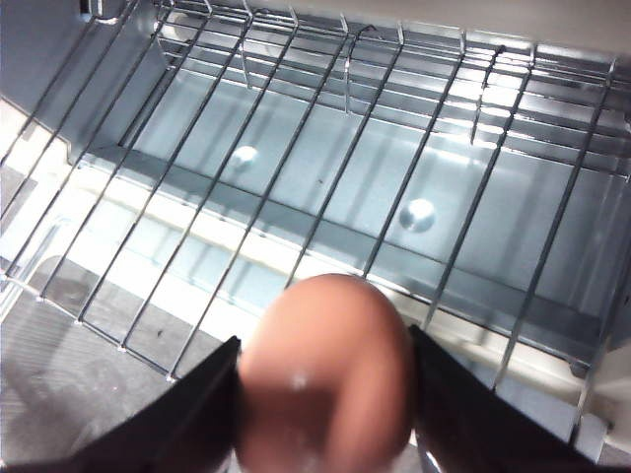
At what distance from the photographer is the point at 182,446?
7.6cm

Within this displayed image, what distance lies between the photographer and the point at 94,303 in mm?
259

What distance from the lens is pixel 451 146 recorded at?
8.38 inches

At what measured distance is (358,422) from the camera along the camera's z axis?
0.277ft

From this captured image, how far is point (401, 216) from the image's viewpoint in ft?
0.67

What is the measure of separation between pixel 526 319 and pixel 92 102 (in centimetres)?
24.1

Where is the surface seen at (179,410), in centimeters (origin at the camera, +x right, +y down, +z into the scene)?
(-2.6, 3.2, 8.0)

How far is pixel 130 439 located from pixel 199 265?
5.71 inches

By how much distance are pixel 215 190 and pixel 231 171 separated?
0.02 m

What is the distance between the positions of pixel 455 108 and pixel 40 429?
273mm

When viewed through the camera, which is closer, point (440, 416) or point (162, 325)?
point (440, 416)

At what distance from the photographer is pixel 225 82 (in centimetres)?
26.9

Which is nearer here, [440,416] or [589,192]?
[440,416]

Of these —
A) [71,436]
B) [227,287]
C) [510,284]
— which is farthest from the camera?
[71,436]

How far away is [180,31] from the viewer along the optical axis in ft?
0.89

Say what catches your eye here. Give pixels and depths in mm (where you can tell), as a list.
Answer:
- egg (326, 374): 86 mm
- rack wires (326, 187)

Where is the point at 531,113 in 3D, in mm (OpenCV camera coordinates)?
(95, -55, 203)

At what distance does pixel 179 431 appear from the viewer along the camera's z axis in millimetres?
75
